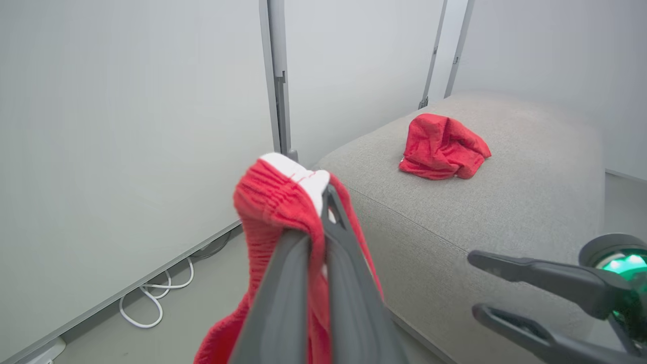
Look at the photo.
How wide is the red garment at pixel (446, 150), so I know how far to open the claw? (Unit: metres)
0.115 meters
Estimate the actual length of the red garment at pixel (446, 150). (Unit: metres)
0.163 meters
